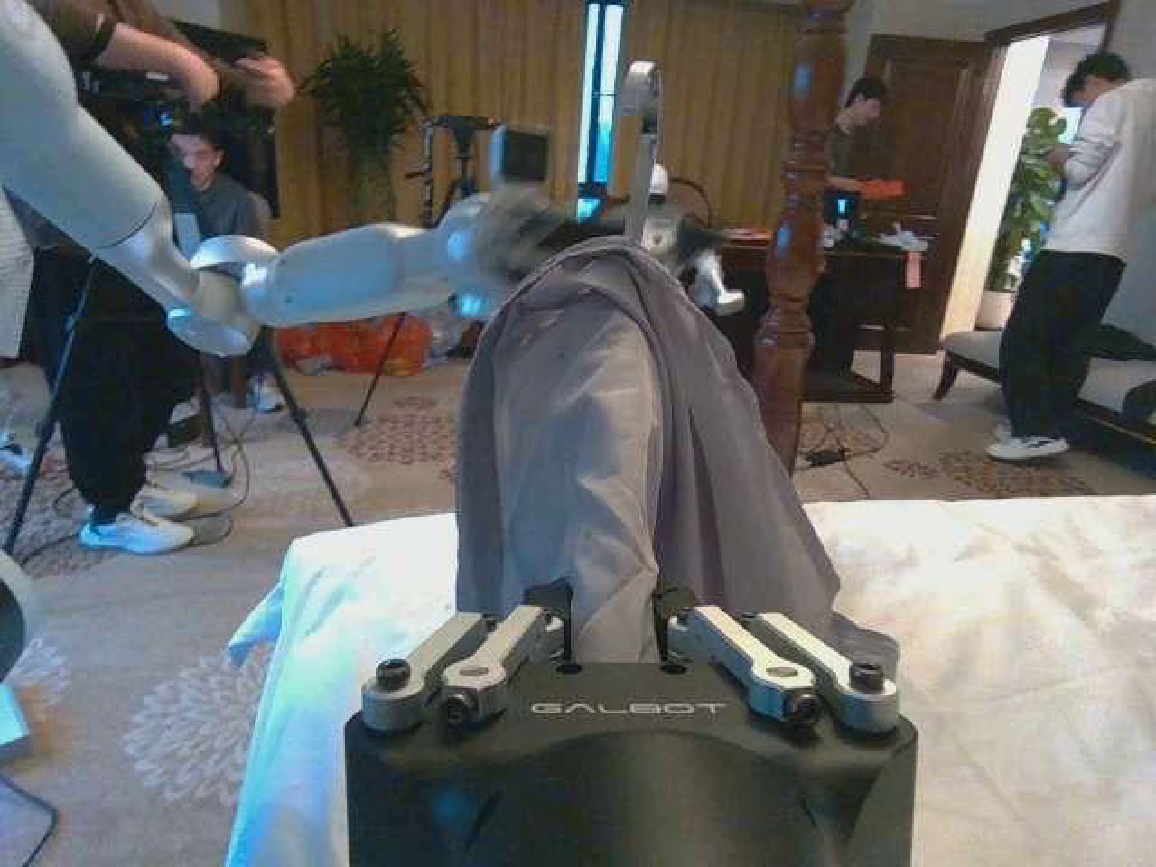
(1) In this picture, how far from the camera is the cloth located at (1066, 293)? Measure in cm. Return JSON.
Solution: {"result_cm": 292.9}
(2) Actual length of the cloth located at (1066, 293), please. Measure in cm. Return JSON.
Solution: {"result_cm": 80.2}
